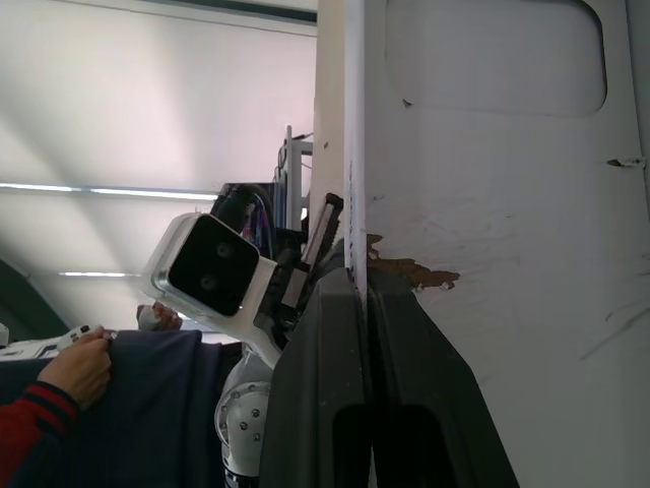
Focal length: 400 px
Looking through the camera, the spot at pixel <468, 59> is about 126 millimetres away.
The distance between the lens and the spot at pixel <551, 175> is 126 millimetres.
Of the spot at pixel <637, 316> and the spot at pixel <142, 353>, the camera is farther from the spot at pixel <142, 353>.
The distance from the camera to the spot at pixel <469, 341> comes out to 114 millimetres.
